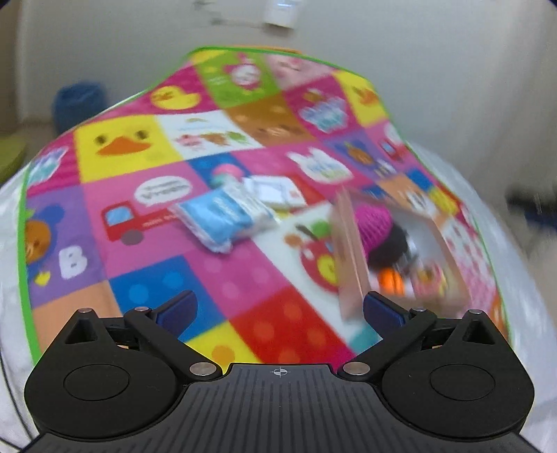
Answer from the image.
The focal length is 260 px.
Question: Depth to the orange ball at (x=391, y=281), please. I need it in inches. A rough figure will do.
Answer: 14in

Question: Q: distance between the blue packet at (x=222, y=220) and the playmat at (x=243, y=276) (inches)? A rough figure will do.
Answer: 3in

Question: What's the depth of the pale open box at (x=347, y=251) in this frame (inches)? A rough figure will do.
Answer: 13in

